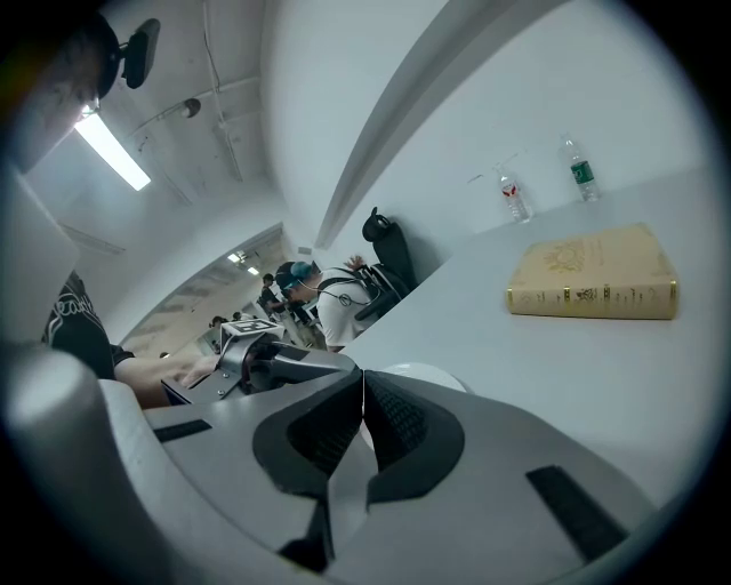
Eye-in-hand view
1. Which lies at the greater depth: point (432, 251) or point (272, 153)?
Probably point (272, 153).
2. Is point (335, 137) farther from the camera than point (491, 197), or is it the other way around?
Point (335, 137) is more distant.
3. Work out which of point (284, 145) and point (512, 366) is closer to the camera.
The nearer one is point (512, 366).
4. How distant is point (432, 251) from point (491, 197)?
Just about 18.7in.
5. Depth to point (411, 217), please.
I'd estimate 38.3in.
